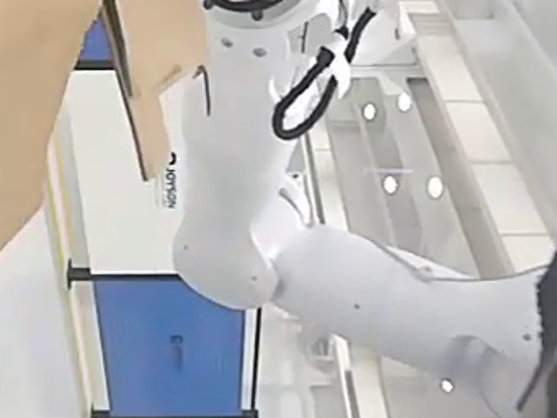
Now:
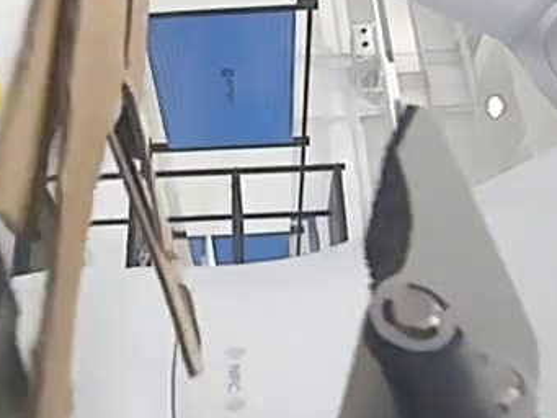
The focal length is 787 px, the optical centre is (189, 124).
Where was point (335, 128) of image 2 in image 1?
[285, 399]
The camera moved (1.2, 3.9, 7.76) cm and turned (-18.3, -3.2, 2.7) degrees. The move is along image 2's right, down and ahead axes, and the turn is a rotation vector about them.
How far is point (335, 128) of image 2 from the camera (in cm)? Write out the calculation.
In image 1: (285, 399)
Lens distortion: small
With the camera's turn undone = (285, 399) rotated by (18.3, 3.2, -2.7) degrees = (330, 133)
Shift in x = 330 − 335 = -5 px, too small to triangulate
Estimated depth ≈ 540.6 cm
